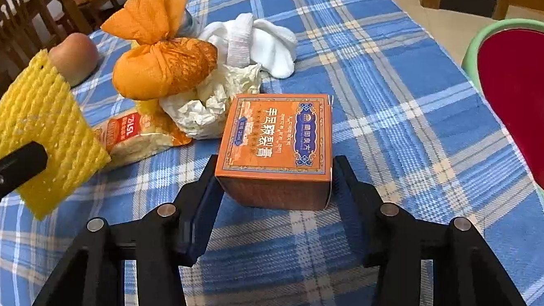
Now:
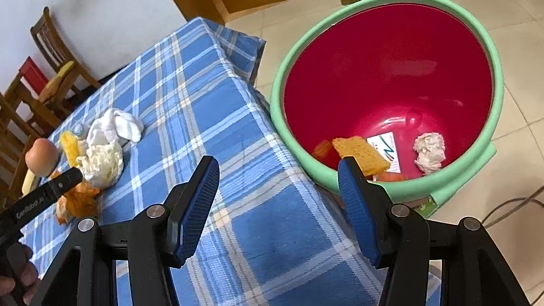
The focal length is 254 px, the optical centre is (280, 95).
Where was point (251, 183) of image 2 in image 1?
[497, 185]
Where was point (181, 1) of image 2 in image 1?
out of view
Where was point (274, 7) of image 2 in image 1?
out of view
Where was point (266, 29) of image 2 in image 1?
hidden
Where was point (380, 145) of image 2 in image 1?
hidden
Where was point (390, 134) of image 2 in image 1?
hidden
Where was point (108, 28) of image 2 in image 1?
out of view
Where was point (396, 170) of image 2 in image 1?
hidden
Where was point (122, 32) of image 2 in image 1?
out of view
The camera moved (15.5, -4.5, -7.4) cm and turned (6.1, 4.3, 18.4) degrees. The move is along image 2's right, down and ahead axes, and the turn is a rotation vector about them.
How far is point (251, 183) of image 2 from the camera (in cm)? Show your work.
Same point in image 1: (497, 185)
Lens distortion: too large to triangulate
Depth by eye ≈ 18.1 cm
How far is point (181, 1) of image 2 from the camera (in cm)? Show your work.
Same point in image 1: out of view, so can't triangulate
Depth by eye ≈ 130.0 cm
